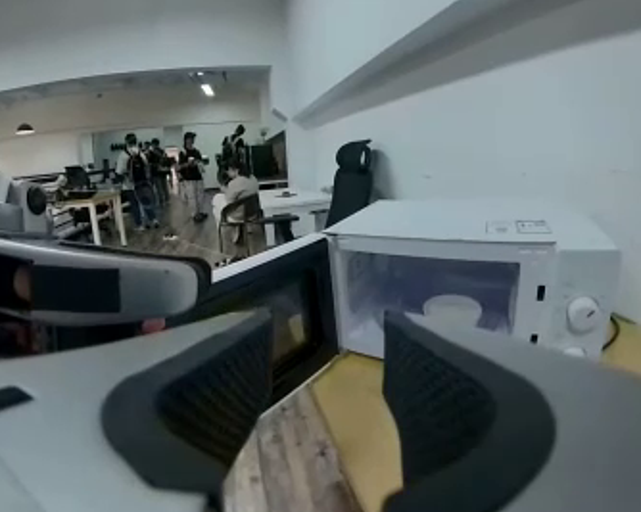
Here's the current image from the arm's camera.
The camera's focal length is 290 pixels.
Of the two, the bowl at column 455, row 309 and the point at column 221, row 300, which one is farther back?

the bowl at column 455, row 309

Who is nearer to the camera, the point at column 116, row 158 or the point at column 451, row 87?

the point at column 451, row 87

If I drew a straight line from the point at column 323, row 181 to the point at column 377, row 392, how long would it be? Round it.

approximately 8ft

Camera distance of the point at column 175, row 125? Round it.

approximately 13ft

